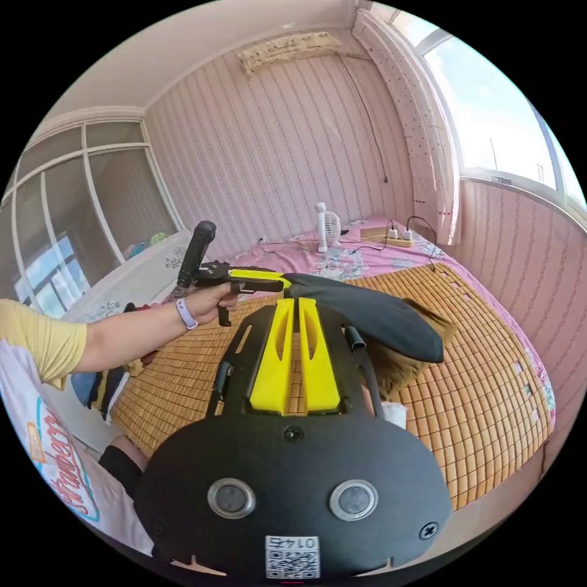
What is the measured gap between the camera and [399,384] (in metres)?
0.357

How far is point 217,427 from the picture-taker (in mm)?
44

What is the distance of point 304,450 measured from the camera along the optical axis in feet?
0.130

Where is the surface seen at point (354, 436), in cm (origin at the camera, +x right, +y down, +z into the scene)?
(1.9, 4.3, 4.2)

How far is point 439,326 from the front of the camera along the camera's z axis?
0.430 m

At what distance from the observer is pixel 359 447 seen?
39 millimetres

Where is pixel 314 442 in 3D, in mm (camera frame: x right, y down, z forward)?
(6, 44, 42)

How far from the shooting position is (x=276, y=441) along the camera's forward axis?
0.042 meters

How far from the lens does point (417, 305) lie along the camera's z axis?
0.505m

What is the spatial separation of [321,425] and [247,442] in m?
0.024

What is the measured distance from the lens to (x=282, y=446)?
0.041 meters

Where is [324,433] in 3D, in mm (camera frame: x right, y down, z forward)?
(9, 42, 44)

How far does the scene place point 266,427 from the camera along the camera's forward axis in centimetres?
4.6
